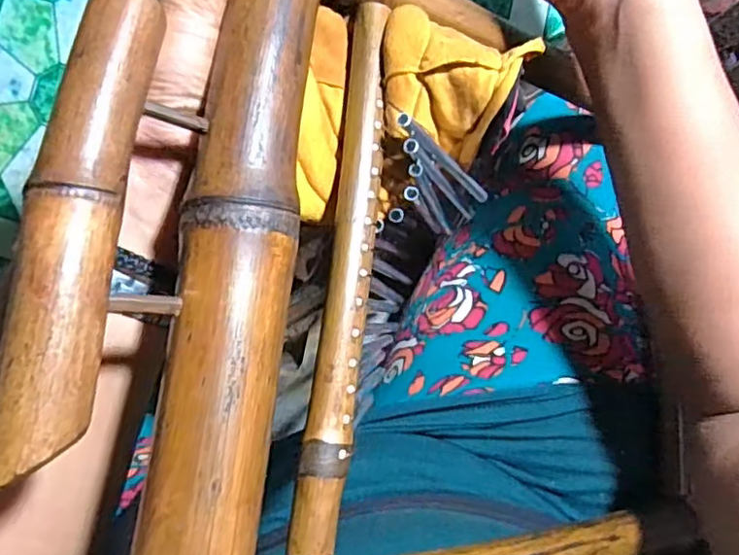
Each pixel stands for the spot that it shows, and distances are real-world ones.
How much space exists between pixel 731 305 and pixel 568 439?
15.4cm

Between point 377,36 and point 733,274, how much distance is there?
196mm

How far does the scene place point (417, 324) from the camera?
0.448 m

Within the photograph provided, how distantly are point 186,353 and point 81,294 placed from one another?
0.036 metres

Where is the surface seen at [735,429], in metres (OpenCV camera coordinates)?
(0.171, 0.071, 0.262)

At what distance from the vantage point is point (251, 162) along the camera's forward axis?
0.690 feet

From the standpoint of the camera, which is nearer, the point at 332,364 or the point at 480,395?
the point at 332,364

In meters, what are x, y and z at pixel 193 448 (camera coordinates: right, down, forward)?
(-0.052, 0.051, 0.196)

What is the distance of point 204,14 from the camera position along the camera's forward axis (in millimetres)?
224

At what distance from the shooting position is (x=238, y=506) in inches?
7.79

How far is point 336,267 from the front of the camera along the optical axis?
247 mm

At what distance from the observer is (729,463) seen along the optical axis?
25.6 cm

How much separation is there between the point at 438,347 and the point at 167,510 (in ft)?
0.836

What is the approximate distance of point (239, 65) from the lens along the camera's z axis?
21.6cm

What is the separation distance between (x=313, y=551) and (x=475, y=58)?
0.199 meters

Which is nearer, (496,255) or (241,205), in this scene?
(241,205)

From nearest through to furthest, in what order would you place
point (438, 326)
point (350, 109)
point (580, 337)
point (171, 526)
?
point (171, 526)
point (350, 109)
point (580, 337)
point (438, 326)

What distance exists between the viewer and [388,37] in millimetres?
254

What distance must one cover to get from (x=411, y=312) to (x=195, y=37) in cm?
28.4

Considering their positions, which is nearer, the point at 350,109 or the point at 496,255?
the point at 350,109

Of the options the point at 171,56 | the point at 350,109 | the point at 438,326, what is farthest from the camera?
the point at 438,326

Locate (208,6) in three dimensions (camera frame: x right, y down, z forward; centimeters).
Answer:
(-6.1, -10.4, 22.3)

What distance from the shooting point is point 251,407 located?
0.202m
